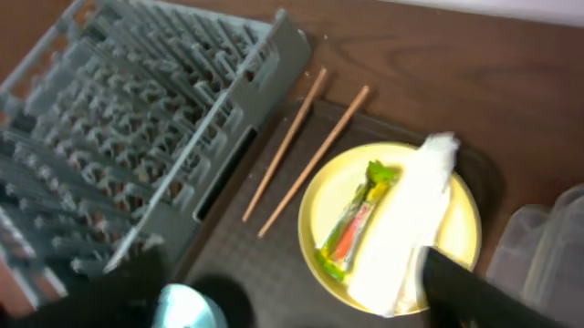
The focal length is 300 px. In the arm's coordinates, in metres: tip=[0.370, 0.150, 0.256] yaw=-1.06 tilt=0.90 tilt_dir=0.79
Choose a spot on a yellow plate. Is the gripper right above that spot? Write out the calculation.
Yellow plate: pixel (329, 194)
Going straight down, the gripper lands at: (366, 290)
Gap right in the image ≈ -0.035 m
Gap up in the image ≈ 0.110 m
Image right, in the arm's axes = (cos(yaw), sin(yaw)) = (cos(-1.06), sin(-1.06)) = (0.489, -0.872)
Image up, in the arm's axes = (-sin(yaw), cos(yaw)) = (0.872, 0.489)
Move = gap right * image right + gap up * image up = -0.035 * (0.489, -0.872) + 0.110 * (0.872, 0.489) = (0.079, 0.084) m
Goal = tip + move = (0.370, 0.150) + (0.079, 0.084) = (0.449, 0.234) m
Length of the move = sqrt(0.079^2 + 0.084^2) = 0.115 m
Lined up (within 0.02 m)? 0.115 >= 0.02, so no
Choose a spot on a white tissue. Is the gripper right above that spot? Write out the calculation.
White tissue: pixel (412, 209)
Going straight down, the gripper lands at: (366, 290)
Gap right in the image ≈ 0.057 m
Gap up in the image ≈ 0.078 m
Image right, in the arm's axes = (cos(yaw), sin(yaw)) = (cos(-1.06), sin(-1.06)) = (0.489, -0.872)
Image up, in the arm's axes = (-sin(yaw), cos(yaw)) = (0.872, 0.489)
Move = gap right * image right + gap up * image up = 0.057 * (0.489, -0.872) + 0.078 * (0.872, 0.489) = (0.096, -0.012) m
Goal = tip + move = (0.370, 0.150) + (0.096, -0.012) = (0.466, 0.138) m
Length of the move = sqrt(0.096^2 + (-0.012)^2) = 0.097 m
Lined up (within 0.02 m)? 0.097 >= 0.02, so no
